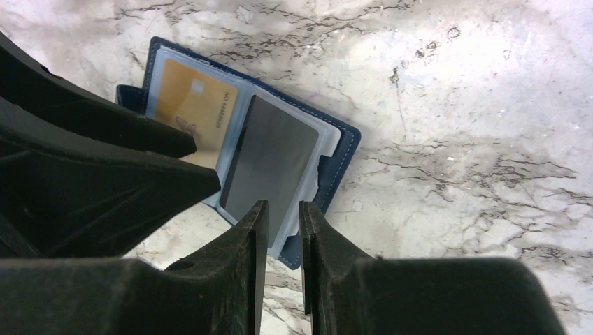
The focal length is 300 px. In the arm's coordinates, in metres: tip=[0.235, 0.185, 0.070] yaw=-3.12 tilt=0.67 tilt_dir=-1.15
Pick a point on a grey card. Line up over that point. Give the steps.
Grey card: pixel (273, 157)
Spot straight below the gripper: (304, 184)
Offset right in the picture: about -0.022 m
Offset up in the picture: about 0.014 m
Picture right, in the arm's axes = (cos(yaw), sin(yaw)) = (cos(-3.12), sin(-3.12)) = (-1.000, -0.022)
Picture up, in the arm's axes = (-sin(yaw), cos(yaw)) = (0.022, -1.000)
Move = offset right * picture right + offset up * picture up = -0.022 * (-1.000, -0.022) + 0.014 * (0.022, -1.000) = (0.022, -0.014) m
Goal = tip + move = (0.235, 0.185) + (0.022, -0.014) = (0.257, 0.171) m
Length of the move = sqrt(0.022^2 + (-0.014)^2) = 0.026 m
Already lined up (within 0.02 m)? 0.026 >= 0.02, so no
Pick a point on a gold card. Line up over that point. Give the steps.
Gold card: pixel (192, 102)
Spot straight below the gripper: (304, 184)
Offset right in the picture: about -0.079 m
Offset up in the picture: about 0.048 m
Picture right, in the arm's axes = (cos(yaw), sin(yaw)) = (cos(-3.12), sin(-3.12)) = (-1.000, -0.022)
Picture up, in the arm's axes = (-sin(yaw), cos(yaw)) = (0.022, -1.000)
Move = offset right * picture right + offset up * picture up = -0.079 * (-1.000, -0.022) + 0.048 * (0.022, -1.000) = (0.080, -0.046) m
Goal = tip + move = (0.235, 0.185) + (0.080, -0.046) = (0.315, 0.139) m
Length of the move = sqrt(0.080^2 + (-0.046)^2) = 0.092 m
Already lined up (within 0.02 m)? 0.092 >= 0.02, so no
